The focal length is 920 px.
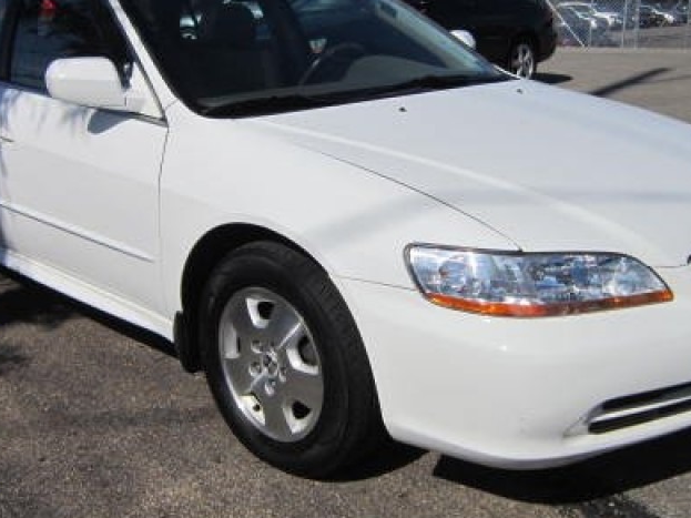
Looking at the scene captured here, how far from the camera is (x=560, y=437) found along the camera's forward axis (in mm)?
2388

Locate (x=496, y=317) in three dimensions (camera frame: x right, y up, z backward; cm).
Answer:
(37, -14, -231)

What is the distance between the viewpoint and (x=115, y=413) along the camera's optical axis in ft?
10.7

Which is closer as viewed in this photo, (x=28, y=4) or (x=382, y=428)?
(x=382, y=428)

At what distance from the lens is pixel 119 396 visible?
11.1ft

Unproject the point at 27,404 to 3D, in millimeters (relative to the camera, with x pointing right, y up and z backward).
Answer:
(-1156, -526, -3369)

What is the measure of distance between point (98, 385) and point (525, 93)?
199 cm

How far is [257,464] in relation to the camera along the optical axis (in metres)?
2.94

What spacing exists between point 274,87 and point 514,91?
0.98m

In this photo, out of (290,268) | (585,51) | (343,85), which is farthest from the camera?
(585,51)

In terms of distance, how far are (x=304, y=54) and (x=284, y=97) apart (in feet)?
1.30

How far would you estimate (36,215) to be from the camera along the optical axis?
3.64 meters

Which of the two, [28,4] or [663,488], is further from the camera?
[28,4]

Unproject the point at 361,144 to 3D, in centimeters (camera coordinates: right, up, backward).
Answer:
(5, 35, -278)

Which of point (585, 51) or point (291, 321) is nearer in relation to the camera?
point (291, 321)

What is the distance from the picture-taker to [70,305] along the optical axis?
429 centimetres

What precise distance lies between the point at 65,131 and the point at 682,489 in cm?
241

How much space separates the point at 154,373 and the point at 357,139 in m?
1.34

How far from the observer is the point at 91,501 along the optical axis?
2762 millimetres

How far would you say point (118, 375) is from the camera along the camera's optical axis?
3.56 m

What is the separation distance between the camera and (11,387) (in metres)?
3.50

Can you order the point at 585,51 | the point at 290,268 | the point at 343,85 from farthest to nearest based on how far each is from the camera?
the point at 585,51, the point at 343,85, the point at 290,268

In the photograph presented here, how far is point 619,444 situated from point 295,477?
97 cm
